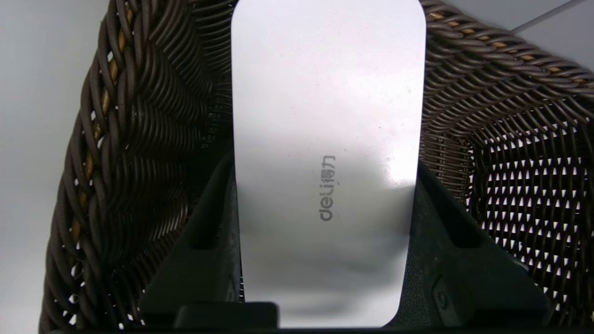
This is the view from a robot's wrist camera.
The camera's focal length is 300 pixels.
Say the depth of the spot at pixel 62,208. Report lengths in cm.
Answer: 10.3 cm
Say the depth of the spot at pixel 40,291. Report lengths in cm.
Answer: 18.4 cm
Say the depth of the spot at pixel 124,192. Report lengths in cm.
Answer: 12.5 cm
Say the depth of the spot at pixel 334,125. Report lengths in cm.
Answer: 10.2 cm
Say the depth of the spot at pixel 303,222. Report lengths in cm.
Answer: 11.3 cm
